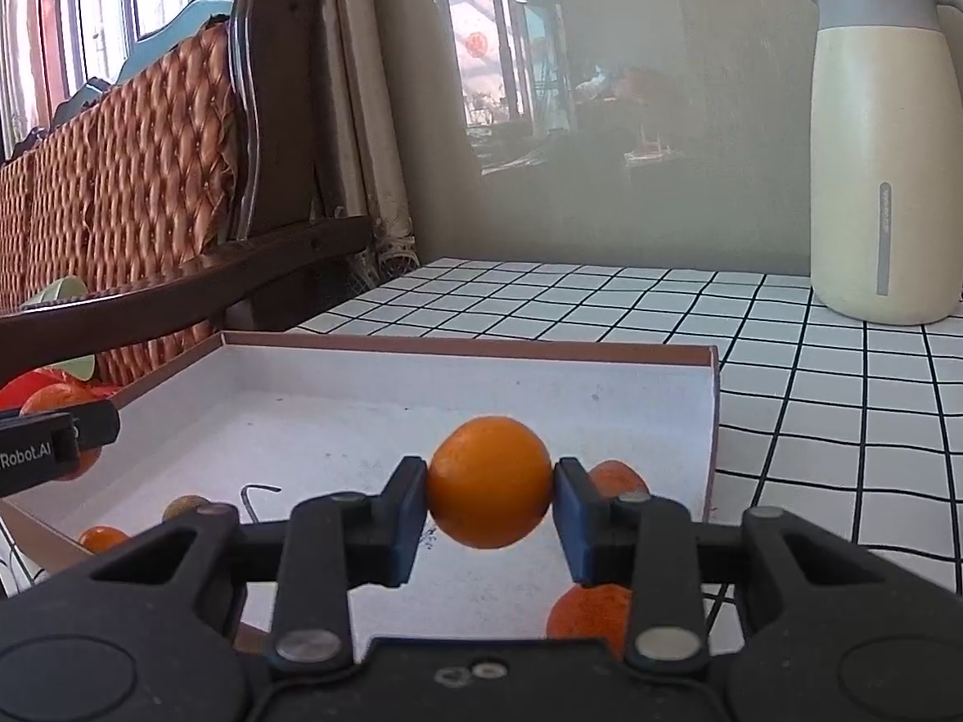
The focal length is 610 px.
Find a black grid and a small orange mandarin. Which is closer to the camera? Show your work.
Black grid: pixel (857, 426), depth ≈ 27.8 cm
Small orange mandarin: pixel (489, 474), depth ≈ 12.8 cm
Comparison: 12.8 < 27.8
Answer: small orange mandarin
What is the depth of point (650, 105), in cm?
56.7
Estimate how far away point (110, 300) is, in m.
0.452
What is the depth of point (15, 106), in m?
1.391
